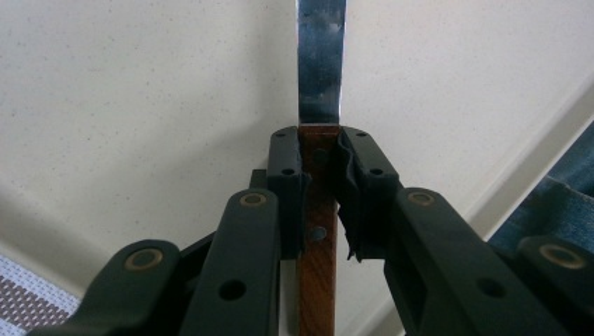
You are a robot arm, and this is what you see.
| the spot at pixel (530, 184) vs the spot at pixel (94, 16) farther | spot at pixel (530, 184) |
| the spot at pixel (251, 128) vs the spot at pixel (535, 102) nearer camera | spot at pixel (251, 128) |
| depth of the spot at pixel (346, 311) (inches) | 6 |
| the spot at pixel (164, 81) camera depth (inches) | 4 |
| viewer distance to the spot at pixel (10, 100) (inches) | 3 |
